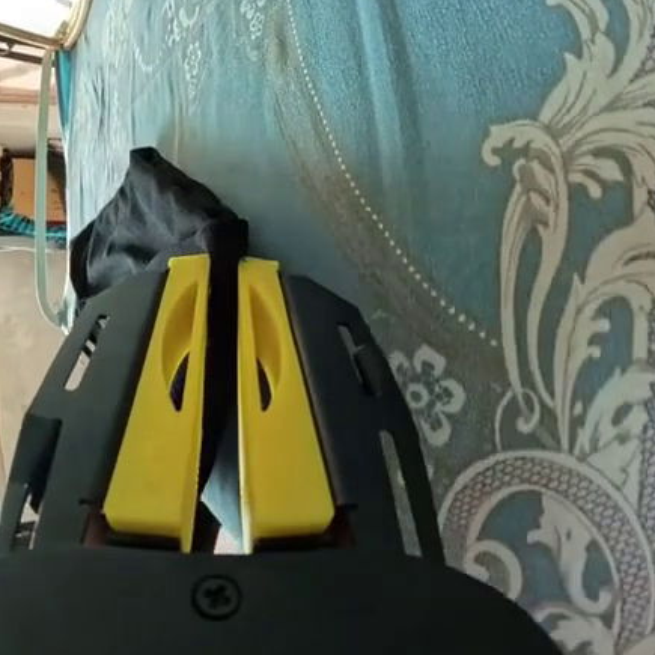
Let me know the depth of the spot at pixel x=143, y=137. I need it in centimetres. 46.5 cm
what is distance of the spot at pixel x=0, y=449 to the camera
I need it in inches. 112.6 in
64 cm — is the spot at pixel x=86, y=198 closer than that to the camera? No
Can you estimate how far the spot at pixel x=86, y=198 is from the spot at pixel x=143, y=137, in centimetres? 47.4 cm
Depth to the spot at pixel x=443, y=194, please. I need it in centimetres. 16.4 cm
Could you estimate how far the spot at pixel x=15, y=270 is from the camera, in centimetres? 267.0 cm
